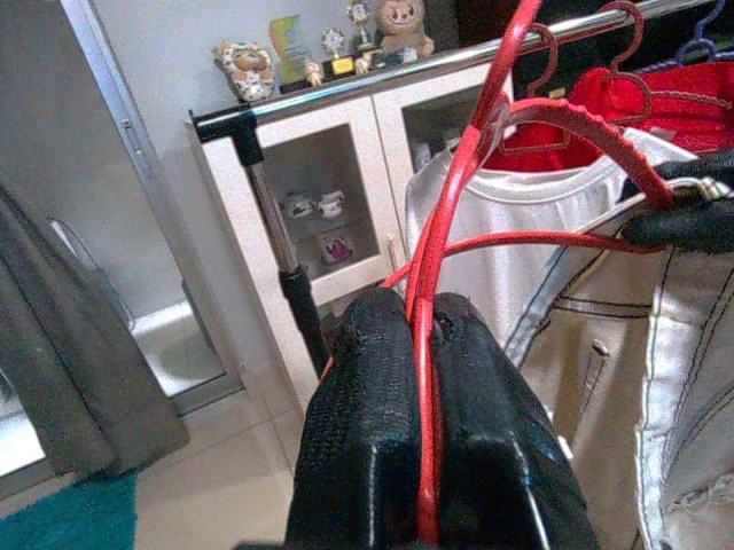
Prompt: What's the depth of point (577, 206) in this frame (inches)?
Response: About 22.2 in.

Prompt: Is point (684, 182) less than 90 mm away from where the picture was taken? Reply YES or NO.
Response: NO.

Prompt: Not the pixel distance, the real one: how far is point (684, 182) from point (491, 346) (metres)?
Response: I get 0.143 m.

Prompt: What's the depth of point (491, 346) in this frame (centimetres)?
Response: 7.1 cm or so.

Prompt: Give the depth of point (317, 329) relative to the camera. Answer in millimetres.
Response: Maybe 565 mm.

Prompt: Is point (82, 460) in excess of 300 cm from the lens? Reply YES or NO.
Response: NO.

